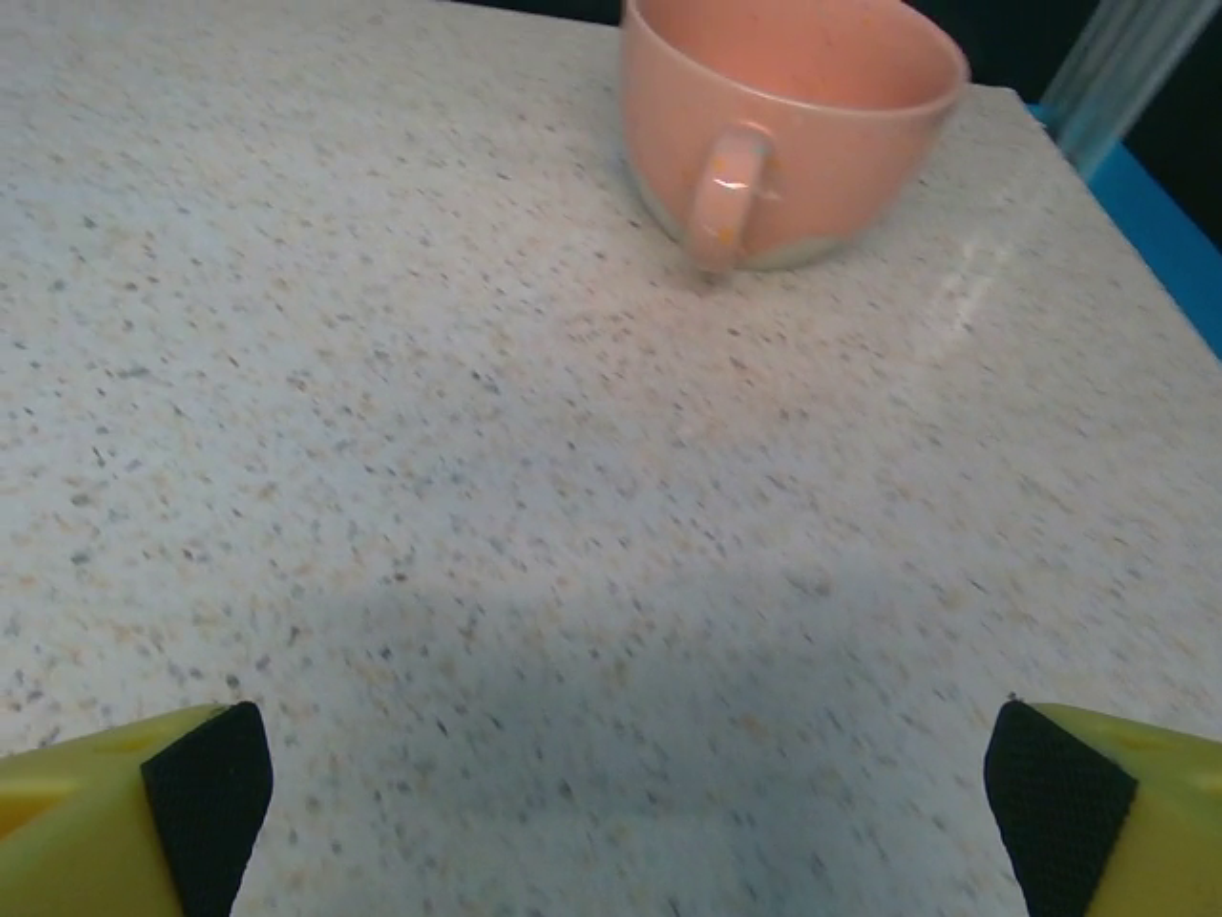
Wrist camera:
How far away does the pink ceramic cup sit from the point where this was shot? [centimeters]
21.2 cm.

